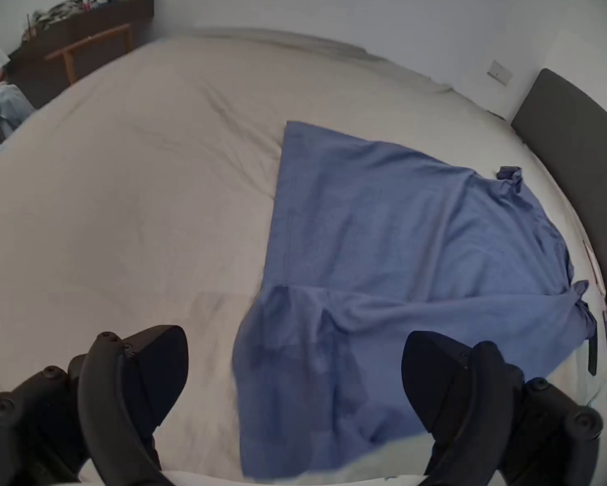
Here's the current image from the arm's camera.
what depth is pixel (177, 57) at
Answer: 45.6 centimetres.
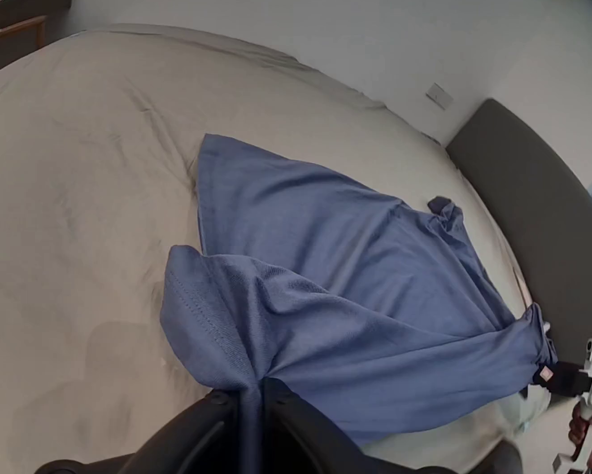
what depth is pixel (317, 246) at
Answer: 27.5 centimetres.
